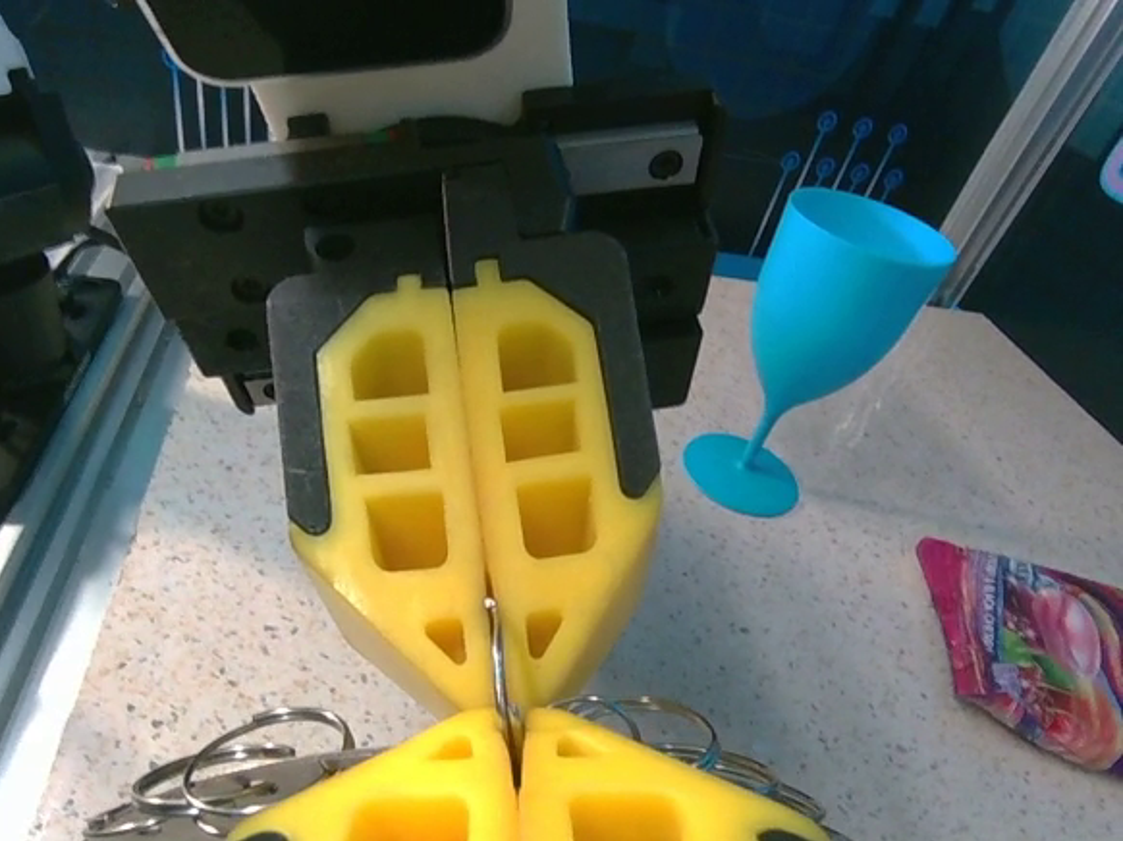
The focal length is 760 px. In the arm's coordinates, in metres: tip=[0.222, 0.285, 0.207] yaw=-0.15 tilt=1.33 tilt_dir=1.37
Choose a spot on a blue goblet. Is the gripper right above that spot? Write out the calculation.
Blue goblet: pixel (832, 319)
Spot straight below the gripper: below the picture
Error right in the picture ≈ 0.167 m
Error up in the picture ≈ 0.273 m
Picture right, in the arm's axes = (cos(yaw), sin(yaw)) = (cos(-0.15), sin(-0.15)) = (0.989, -0.149)
Picture up, in the arm's axes = (-sin(yaw), cos(yaw)) = (0.149, 0.989)
Move = error right × picture right + error up × picture up = 0.167 × (0.989, -0.149) + 0.273 × (0.149, 0.989) = (0.206, 0.245) m
Goal = tip + move = (0.222, 0.285) + (0.206, 0.245) = (0.428, 0.530) m
Length of the move = √(0.206² + 0.245²) = 0.320 m
Lined up (within 0.02 m)? 0.320 ≥ 0.02, so no
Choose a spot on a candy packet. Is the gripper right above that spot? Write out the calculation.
Candy packet: pixel (1031, 654)
Spot straight below the gripper: below the picture
Error right in the picture ≈ 0.294 m
Error up in the picture ≈ 0.175 m
Picture right, in the arm's axes = (cos(yaw), sin(yaw)) = (cos(-0.15), sin(-0.15)) = (0.989, -0.149)
Picture up, in the arm's axes = (-sin(yaw), cos(yaw)) = (0.149, 0.989)
Move = error right × picture right + error up × picture up = 0.294 × (0.989, -0.149) + 0.175 × (0.149, 0.989) = (0.317, 0.129) m
Goal = tip + move = (0.222, 0.285) + (0.317, 0.129) = (0.539, 0.414) m
Length of the move = √(0.317² + 0.129²) = 0.342 m
Lined up (within 0.02 m)? 0.342 ≥ 0.02, so no
